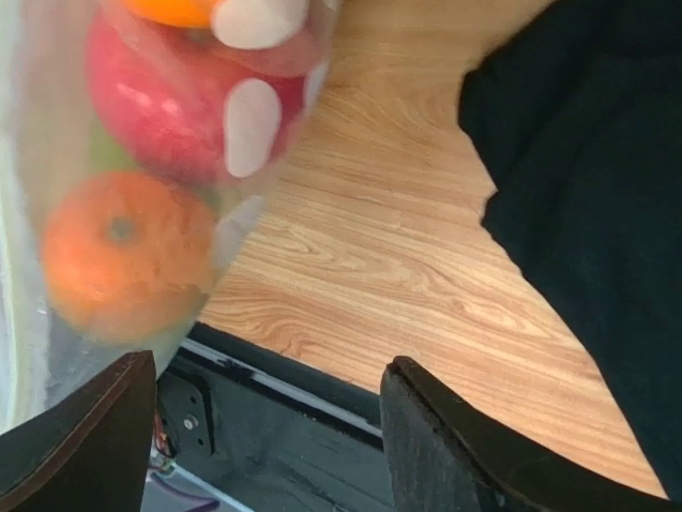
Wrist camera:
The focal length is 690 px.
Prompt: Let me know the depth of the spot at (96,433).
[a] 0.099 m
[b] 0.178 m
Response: a

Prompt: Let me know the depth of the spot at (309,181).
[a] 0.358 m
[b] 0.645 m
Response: a

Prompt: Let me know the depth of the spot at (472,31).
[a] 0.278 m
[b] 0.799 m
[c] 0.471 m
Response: a

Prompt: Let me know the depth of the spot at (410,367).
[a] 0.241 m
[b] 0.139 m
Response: b

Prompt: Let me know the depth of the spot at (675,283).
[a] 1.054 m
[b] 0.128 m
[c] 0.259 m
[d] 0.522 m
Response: c

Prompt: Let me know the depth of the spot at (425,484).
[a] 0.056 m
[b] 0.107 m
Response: b

